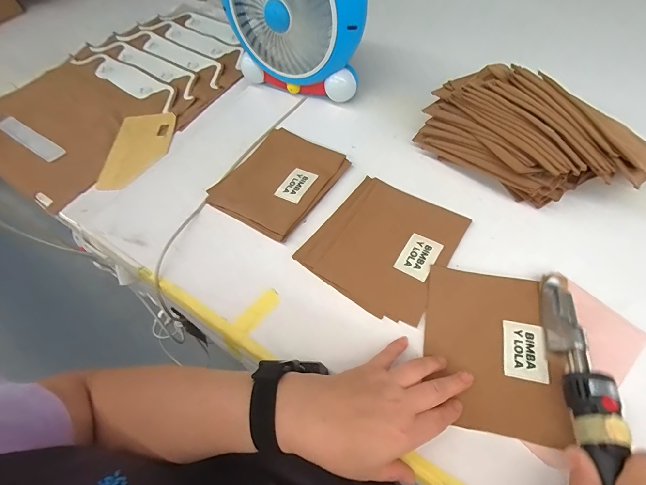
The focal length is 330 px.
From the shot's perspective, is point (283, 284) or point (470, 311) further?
point (283, 284)

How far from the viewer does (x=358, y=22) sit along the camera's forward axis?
0.490m

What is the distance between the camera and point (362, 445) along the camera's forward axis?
0.841 ft

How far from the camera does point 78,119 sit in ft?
2.171

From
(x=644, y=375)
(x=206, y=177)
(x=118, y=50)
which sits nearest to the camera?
(x=644, y=375)

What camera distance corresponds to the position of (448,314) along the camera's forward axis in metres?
0.372

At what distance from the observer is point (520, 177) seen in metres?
0.409

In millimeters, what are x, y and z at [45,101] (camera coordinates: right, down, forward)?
(-557, -283, 678)

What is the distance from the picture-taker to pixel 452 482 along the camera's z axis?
0.960 ft

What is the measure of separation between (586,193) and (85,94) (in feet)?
3.082

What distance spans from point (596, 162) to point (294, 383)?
0.410m

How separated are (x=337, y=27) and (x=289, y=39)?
0.343 feet

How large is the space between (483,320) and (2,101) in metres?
1.024

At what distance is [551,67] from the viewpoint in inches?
35.10

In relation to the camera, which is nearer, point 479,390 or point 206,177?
point 479,390

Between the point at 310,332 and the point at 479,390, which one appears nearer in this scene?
the point at 479,390

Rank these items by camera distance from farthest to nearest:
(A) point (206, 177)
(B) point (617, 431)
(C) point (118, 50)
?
(C) point (118, 50), (A) point (206, 177), (B) point (617, 431)

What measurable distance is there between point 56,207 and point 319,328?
1.622ft

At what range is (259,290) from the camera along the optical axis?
0.416 meters

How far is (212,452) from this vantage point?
27.6 cm

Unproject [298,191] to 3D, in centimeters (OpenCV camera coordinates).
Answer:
(-3.5, -7.3, 47.6)

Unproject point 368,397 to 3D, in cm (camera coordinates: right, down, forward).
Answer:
(3.9, 13.1, 27.6)

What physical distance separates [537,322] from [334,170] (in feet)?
1.058
